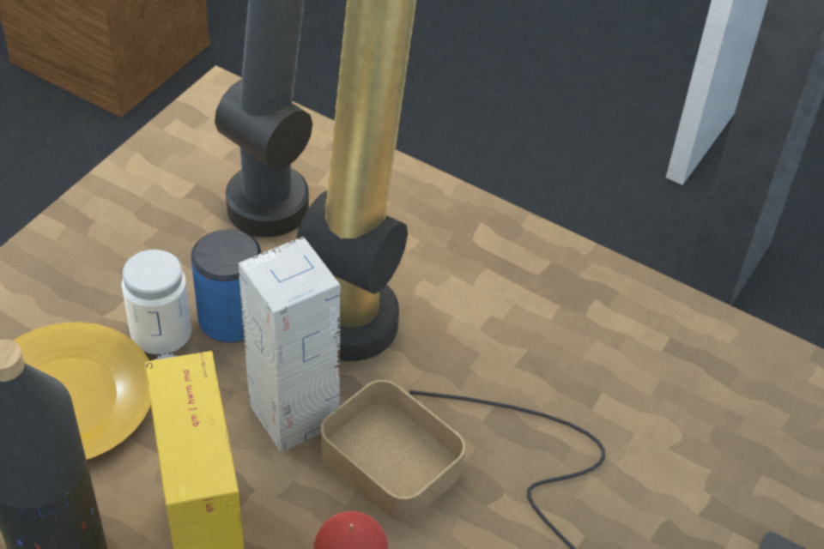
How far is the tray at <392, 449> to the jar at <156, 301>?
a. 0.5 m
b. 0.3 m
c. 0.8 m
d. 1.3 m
b

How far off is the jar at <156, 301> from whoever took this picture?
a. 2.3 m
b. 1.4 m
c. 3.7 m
b

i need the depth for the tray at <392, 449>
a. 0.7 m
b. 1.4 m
b

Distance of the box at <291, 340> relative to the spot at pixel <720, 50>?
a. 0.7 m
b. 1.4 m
b

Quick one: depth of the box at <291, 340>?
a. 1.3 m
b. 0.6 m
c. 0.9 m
a

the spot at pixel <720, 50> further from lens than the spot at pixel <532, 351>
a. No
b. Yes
b

